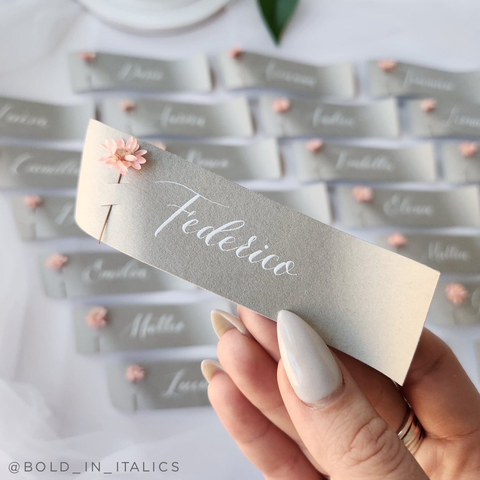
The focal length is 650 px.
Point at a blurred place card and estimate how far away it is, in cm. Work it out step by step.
Pixel: (144, 327)
Opposite edges: (75, 330), (230, 311)
Size in the image = √((230 - 75)² + (330 - 311)²) = 156 px
True size ≈ 8.2 cm
Distance = focal length · true size / size in the image = 650 · 8.2 / 156 = 34.2 cm
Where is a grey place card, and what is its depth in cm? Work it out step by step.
Pixel: (102, 276)
Opposite edges: (41, 273), (193, 286)
Size in the image = √((193 - 41)² + (286 - 273)²) = 153 px
True size ≈ 8.0 cm
Distance = focal length · true size / size in the image = 650 · 8.0 / 153 = 34.0 cm
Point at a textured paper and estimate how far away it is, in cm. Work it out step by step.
Pixel: (257, 253)
Opposite edges: (81, 172), (421, 328)
Size in the image = √((421 - 81)² + (328 - 172)²) = 374 px
True size ≈ 11.2 cm
Distance = focal length · true size / size in the image = 650 · 11.2 / 374 = 19.5 cm
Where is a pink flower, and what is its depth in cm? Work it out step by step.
Pixel: (123, 154)
Opposite edges: (102, 146), (146, 160)
Size in the image = √((146 - 102)² + (160 - 146)²) = 46 px
True size ≈ 1.4 cm
Distance = focal length · true size / size in the image = 650 · 1.4 / 46 = 19.8 cm
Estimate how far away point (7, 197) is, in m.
0.34
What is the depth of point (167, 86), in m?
0.38
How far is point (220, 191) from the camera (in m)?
0.20
